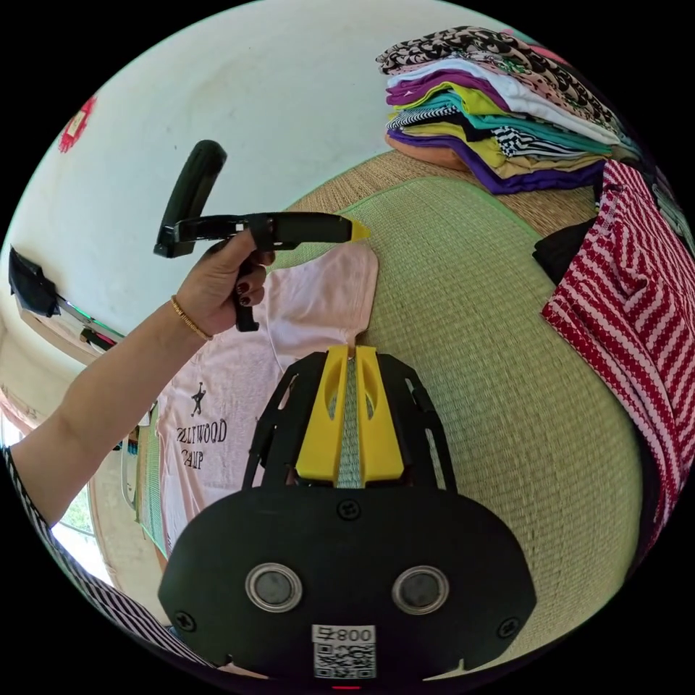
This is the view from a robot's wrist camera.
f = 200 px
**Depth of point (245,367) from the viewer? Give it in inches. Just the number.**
10.4

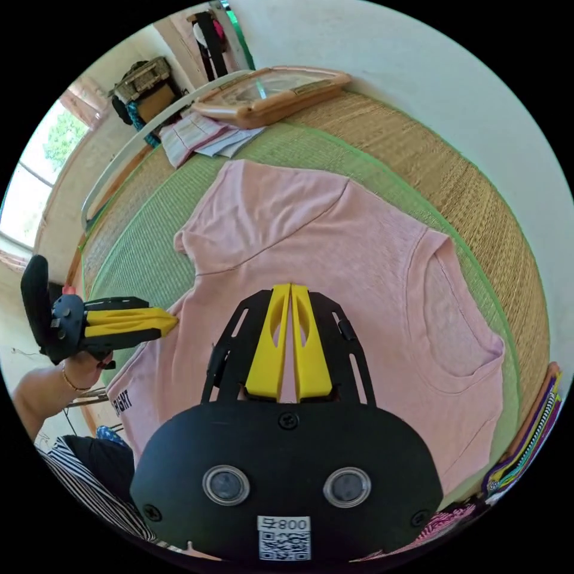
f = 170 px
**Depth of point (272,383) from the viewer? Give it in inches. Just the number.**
2.4

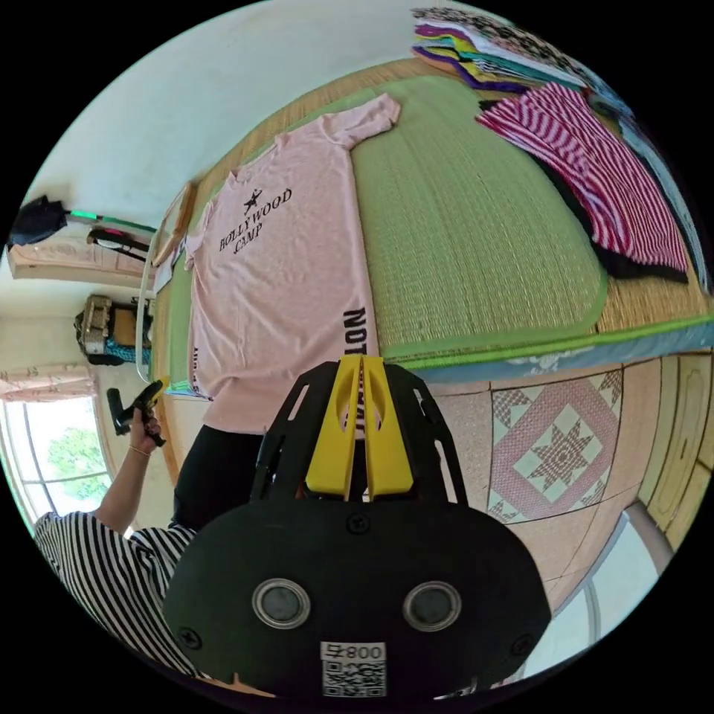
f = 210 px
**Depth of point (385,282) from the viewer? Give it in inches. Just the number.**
8.5

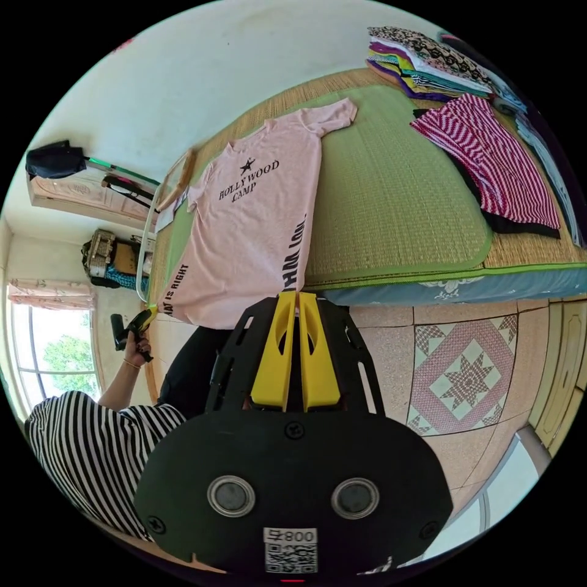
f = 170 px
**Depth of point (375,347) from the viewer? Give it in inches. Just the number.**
24.9

